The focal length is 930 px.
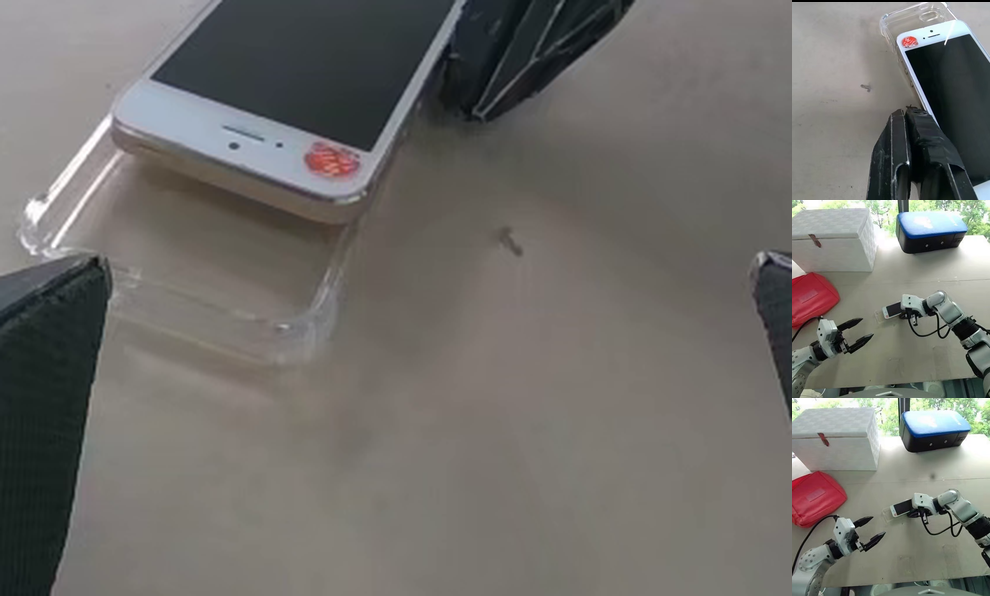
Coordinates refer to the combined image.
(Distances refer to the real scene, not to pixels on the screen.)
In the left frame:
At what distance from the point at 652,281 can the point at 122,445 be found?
10.5 cm

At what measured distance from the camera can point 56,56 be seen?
0.196 meters

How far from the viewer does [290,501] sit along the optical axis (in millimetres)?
138

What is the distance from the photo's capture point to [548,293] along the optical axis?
17.7cm

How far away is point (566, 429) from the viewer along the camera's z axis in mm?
156

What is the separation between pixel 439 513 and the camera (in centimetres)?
14.1

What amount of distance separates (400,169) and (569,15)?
0.163 ft

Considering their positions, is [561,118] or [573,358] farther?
[561,118]

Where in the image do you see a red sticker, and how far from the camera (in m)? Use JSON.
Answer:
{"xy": [330, 160], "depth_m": 0.172}

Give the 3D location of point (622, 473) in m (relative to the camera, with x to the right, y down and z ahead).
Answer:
(0.036, 0.028, 0.152)

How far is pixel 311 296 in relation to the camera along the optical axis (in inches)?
6.51

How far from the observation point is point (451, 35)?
20.1 cm

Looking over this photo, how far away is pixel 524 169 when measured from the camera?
0.200m

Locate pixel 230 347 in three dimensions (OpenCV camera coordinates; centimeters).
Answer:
(-2.8, 0.8, 15.4)

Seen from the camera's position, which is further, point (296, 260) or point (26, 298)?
point (296, 260)

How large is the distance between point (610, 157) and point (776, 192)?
0.127 feet

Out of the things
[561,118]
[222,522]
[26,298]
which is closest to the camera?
[26,298]

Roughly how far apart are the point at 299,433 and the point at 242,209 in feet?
0.169
